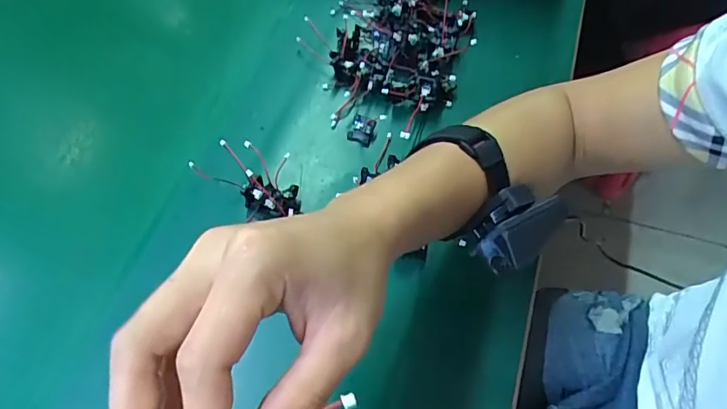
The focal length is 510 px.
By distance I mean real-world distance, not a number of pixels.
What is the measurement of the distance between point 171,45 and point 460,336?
1183mm

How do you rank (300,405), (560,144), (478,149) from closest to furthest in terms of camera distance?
(300,405)
(478,149)
(560,144)

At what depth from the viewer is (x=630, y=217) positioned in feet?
3.910

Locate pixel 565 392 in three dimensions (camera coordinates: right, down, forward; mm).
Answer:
(169, 157, 430)

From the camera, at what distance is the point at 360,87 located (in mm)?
496

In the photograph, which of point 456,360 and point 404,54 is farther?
point 404,54

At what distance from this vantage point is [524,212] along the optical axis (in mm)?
306

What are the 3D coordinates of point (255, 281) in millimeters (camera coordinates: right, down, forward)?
(-38, 27, 181)

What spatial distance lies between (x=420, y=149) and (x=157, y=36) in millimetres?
1164

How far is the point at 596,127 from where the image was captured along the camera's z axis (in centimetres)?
36.5

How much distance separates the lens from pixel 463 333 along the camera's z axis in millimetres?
374

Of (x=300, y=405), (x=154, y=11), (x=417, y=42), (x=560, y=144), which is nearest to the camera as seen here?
(x=300, y=405)

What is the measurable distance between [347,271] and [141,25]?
127.6 cm

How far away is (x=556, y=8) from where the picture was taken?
547 mm

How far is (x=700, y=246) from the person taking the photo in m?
1.194

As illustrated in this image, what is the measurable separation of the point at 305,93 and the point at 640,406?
1.308ft

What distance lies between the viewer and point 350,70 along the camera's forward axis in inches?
19.83

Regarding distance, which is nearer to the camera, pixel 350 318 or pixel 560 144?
pixel 350 318

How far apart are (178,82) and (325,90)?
0.994 m

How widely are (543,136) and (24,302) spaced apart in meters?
0.417

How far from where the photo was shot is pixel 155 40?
1.293 meters

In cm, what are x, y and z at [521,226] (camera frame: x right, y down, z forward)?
(9.3, 1.3, 30.1)

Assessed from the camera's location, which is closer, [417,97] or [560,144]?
[560,144]
